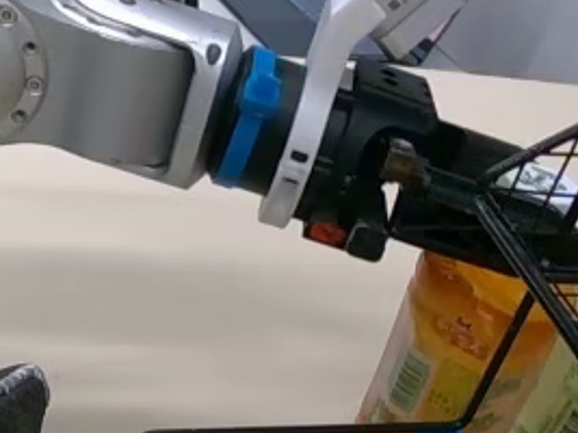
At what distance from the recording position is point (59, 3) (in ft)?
0.908

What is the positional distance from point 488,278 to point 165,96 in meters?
0.135

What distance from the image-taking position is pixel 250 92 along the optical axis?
0.286m

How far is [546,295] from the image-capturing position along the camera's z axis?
0.723 feet

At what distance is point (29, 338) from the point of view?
420mm

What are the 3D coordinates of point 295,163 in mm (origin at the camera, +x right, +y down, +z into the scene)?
(2, -17, 289)

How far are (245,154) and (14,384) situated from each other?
207 mm

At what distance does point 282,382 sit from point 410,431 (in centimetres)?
12.6

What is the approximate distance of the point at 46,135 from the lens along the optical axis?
0.289 m

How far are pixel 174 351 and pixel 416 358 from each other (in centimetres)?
15.0

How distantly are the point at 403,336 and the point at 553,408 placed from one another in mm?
72

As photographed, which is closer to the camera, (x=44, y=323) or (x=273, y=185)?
(x=273, y=185)

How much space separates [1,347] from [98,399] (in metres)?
0.058

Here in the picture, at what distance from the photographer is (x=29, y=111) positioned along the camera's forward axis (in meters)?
0.279

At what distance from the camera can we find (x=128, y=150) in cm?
29.3

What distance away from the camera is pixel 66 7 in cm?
27.6

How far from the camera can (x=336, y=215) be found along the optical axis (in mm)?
306

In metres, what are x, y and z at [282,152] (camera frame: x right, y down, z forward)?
(-0.002, -0.021, 0.291)

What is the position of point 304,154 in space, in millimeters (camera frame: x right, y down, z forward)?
(5, -20, 288)
